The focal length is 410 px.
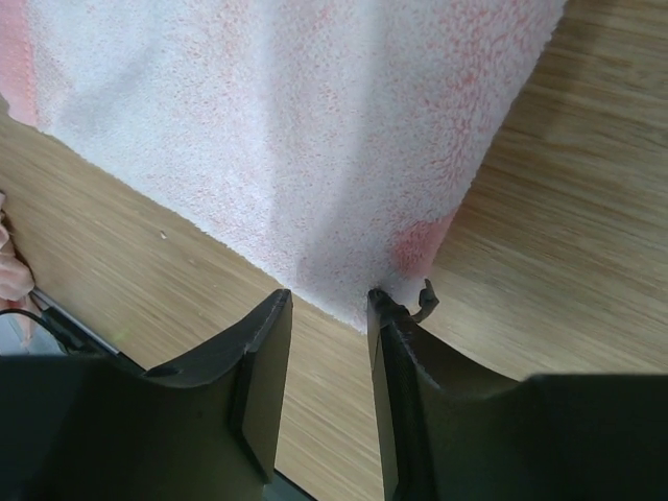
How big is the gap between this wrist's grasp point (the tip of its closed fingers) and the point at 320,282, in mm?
14

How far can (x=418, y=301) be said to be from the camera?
0.153 metres

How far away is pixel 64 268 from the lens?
1.278 feet

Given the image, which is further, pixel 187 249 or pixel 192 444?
pixel 187 249

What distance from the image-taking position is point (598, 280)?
123 mm

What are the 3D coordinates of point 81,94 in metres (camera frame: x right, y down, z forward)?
(-0.115, -0.071, 0.184)

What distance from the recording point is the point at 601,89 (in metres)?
0.099

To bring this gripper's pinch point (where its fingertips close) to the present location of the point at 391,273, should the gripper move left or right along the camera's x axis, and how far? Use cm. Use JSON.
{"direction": "right", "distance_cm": 2.3}

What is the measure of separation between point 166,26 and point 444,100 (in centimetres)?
10.3

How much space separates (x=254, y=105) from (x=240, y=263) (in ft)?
0.332

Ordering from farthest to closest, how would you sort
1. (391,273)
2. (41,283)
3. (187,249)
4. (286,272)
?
1. (41,283)
2. (187,249)
3. (286,272)
4. (391,273)

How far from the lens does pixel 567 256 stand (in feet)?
0.408

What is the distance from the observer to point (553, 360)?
14.6 centimetres

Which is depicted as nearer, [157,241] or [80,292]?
[157,241]

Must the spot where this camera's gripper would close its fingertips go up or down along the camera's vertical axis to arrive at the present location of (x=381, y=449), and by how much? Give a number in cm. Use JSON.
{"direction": "down", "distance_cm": 3.8}

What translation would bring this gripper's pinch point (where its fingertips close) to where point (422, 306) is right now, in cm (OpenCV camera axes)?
(3.5, 0.3, 0.4)

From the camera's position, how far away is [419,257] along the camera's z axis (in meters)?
0.142

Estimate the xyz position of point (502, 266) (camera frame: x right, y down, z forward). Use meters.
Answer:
(0.056, 0.006, 0.138)

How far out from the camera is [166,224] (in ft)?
0.801

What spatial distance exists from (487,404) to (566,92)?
0.093 meters

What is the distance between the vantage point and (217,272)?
0.239 metres

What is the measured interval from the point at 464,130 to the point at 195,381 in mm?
95

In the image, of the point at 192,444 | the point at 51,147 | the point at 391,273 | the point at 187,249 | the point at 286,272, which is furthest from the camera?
the point at 51,147

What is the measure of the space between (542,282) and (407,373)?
78mm

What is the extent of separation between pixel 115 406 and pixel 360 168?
10.7 centimetres

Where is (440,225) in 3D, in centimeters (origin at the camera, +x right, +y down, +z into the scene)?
(3.5, -0.8, 13.4)
